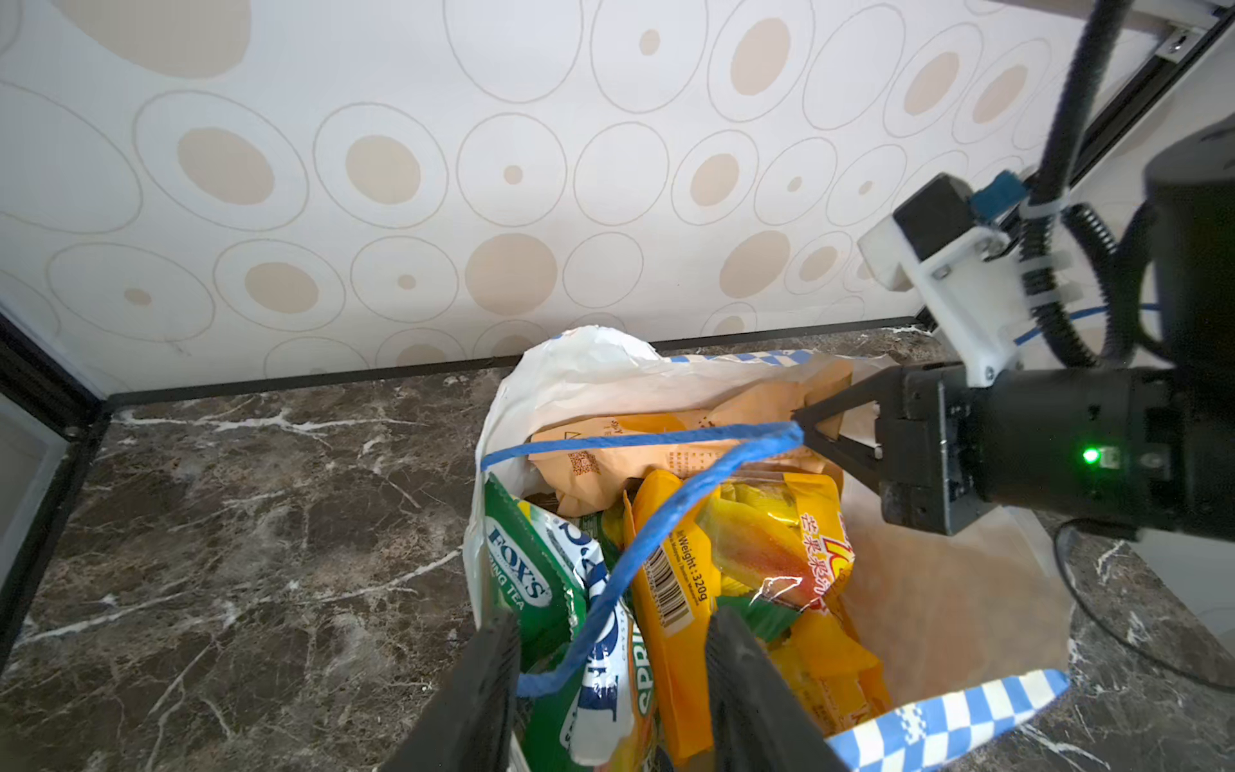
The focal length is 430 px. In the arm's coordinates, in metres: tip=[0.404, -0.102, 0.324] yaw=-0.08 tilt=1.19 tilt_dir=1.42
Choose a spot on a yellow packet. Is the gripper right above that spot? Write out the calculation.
Yellow packet: at (679, 577)
Where the gripper would land: (539, 747)
Gap right in the image ≈ 0.057 m
Gap up in the image ≈ 0.054 m
Image right, in the arm's axes = (cos(yaw), sin(yaw)) = (cos(-0.08), sin(-0.08)) = (0.997, -0.080)
Image up, in the arm's axes = (-sin(yaw), cos(yaw)) = (0.080, 0.997)
Move = gap right * image right + gap up * image up = 0.057 * (0.997, -0.080) + 0.054 * (0.080, 0.997) = (0.061, 0.049) m
Target = tip + move = (0.404, -0.102) + (0.061, 0.049) = (0.465, -0.053) m
Length of the move = sqrt(0.061^2 + 0.049^2) = 0.078 m
Lined up (within 0.02 m)? 0.078 >= 0.02, so no
